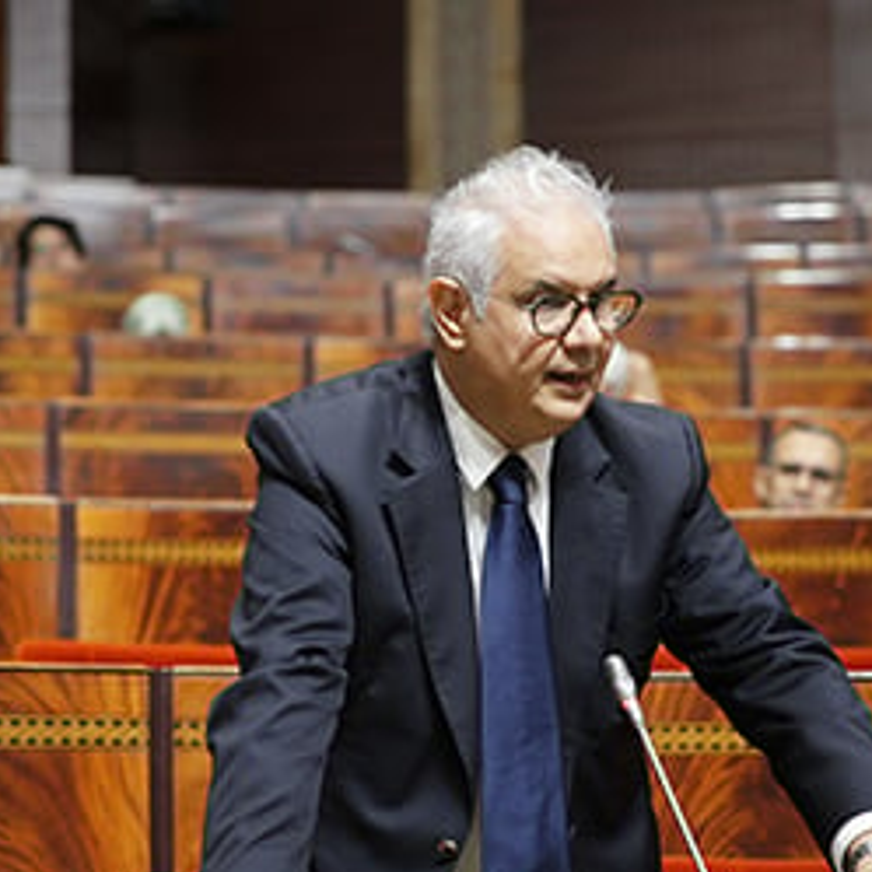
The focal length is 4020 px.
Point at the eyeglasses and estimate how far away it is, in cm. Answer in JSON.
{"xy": [593, 302], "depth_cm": 423.1}
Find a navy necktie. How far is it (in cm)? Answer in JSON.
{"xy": [520, 744], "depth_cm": 426.9}
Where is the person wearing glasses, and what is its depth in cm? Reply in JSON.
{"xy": [428, 632], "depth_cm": 425.1}
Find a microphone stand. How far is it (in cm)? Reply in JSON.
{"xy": [670, 796], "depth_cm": 403.6}
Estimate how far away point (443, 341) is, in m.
4.34
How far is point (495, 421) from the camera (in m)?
4.35
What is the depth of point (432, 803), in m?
4.22
